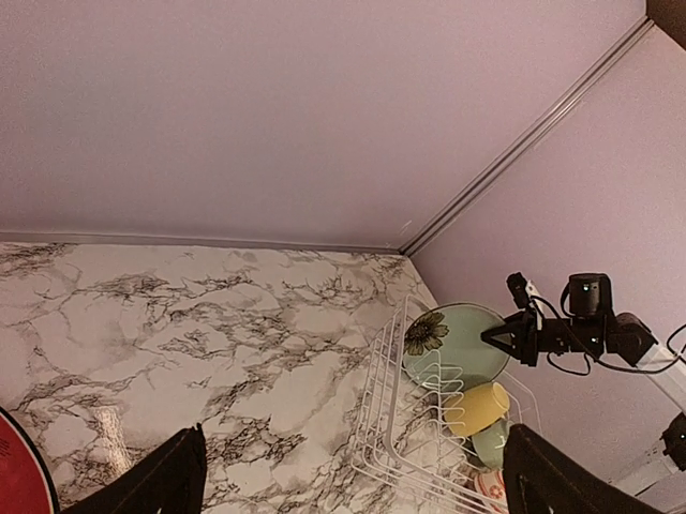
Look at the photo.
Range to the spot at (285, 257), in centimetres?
64.6 centimetres
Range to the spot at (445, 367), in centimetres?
62.6 centimetres
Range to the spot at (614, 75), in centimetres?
63.3 centimetres
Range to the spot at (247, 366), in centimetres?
45.2 centimetres
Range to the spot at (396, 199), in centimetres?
76.5 centimetres
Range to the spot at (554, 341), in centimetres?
49.8 centimetres
